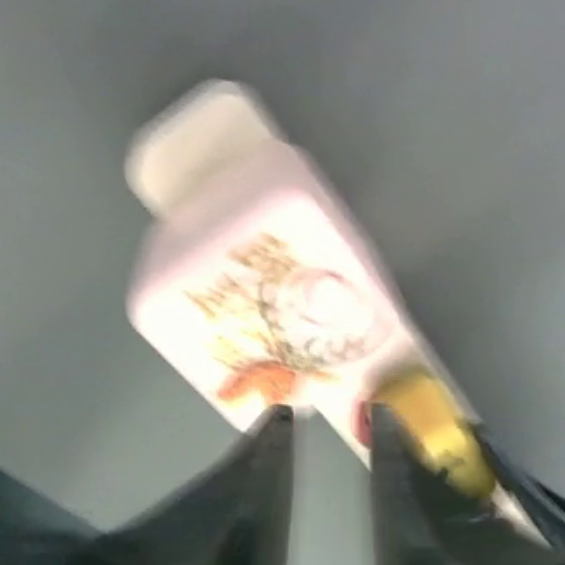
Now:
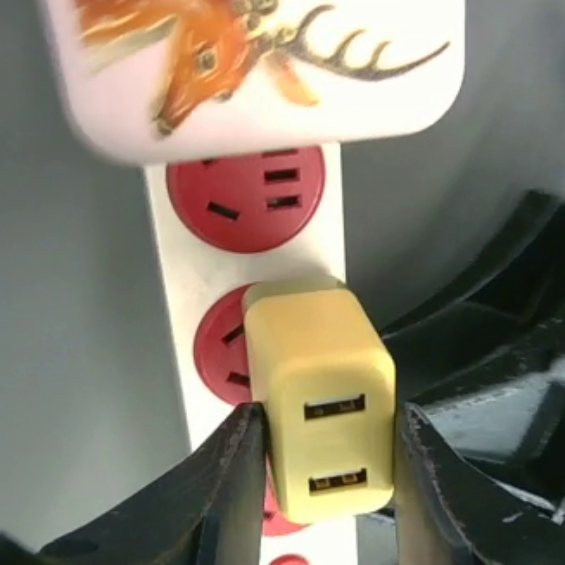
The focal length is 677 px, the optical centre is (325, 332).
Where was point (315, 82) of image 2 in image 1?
moved
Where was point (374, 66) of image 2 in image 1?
moved
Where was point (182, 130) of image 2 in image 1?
moved
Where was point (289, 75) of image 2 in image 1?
moved
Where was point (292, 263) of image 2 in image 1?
moved
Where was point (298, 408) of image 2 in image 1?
moved
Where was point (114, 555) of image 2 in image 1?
on the gripper
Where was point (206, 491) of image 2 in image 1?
on the gripper
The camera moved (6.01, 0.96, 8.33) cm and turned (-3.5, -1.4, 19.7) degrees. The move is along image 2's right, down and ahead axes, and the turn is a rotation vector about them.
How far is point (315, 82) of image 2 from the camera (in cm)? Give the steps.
Match in image 1: it moved, so can't triangulate
Depth ≈ 11.6 cm
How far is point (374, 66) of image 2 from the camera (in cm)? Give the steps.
Match in image 1: it moved, so can't triangulate
Depth ≈ 11.7 cm
